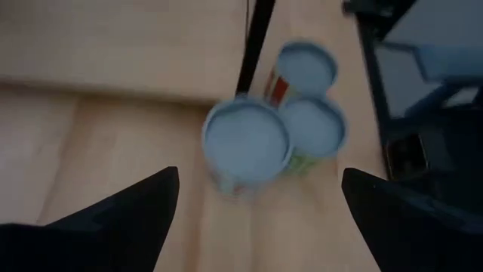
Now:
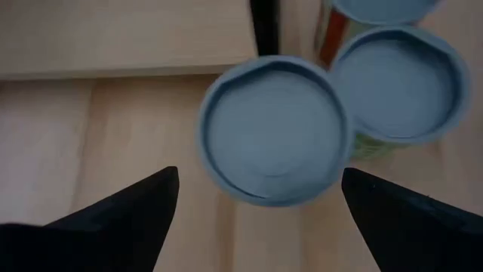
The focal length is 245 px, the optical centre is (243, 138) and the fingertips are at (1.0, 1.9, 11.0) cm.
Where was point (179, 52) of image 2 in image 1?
[175, 84]
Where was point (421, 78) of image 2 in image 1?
[325, 124]
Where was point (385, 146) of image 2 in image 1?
[306, 160]
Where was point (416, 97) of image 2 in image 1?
[323, 134]
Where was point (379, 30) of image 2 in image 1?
[305, 96]
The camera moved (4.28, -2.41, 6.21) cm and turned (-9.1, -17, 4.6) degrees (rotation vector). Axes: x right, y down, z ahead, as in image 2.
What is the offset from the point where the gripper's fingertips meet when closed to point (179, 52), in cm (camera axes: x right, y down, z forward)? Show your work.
Same point in image 1: (175, 84)
Lens distortion: small
Corrected for the turn = (175, 84) rotated by (9.1, 17, -4.6) degrees = (242, 47)
Parallax in x = 242 − 179 = 63 px
Pixels from centre = 242 − 243 = -1 px
Depth = (focal length × move right − pixels from centre × move ahead) ÷ parallax = (245 × 4.28 − (-1) × 6.21) ÷ 63 = (1048.6 − (-6.21)) ÷ 63 = 1054.81 ÷ 63 = 16.7 cm
Right of the camera = (x − centre x) × depth ÷ focal length = (179 − 243) × 16.7 ÷ 245 = -4.4 cm
Down from the camera = (y − centre y) × depth ÷ focal length = (52 − 138) × 16.7 ÷ 245 = -5.9 cm
From the fingertips = (right, down, depth) − fingertips = (-4.4, -5.9, 16.7) − (1.0, 1.9, 11.0) = (-5.4, -7.8, 5.7) cm
Is that point where the fingertips would close? no
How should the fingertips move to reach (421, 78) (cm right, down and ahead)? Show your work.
Same point in image 1: (325, 124)
Lens distortion: small
Corrected for the turn = (325, 124) rotated by (9.1, 17, -4.6) degrees = (418, 67)
Parallax in y = 67 − 78 = -11 px
Pixels from centre = 67 − 138 = -71 px
Depth = (focal length × move down − pixels from centre × move ahead) ÷ parallax = (245 × (-2.41) − (-71) × 6.21) ÷ (-11) = (-590.45 − (-440.91)) ÷ (-11) = -149.54 ÷ (-11) = 13.6 cm
Right of the camera = (x − centre x) × depth ÷ focal length = (421 − 243) × 13.6 ÷ 245 = 9.9 cm
Down from the camera = (y − centre y) × depth ÷ focal length = (78 − 138) × 13.6 ÷ 245 = -3.3 cm
From the fingertips = (right, down, depth) − fingertips = (9.9, -3.3, 13.6) − (1.0, 1.9, 11.0) = (8.9, -5.2, 2.6) cm
Is that point where the fingertips would close? no
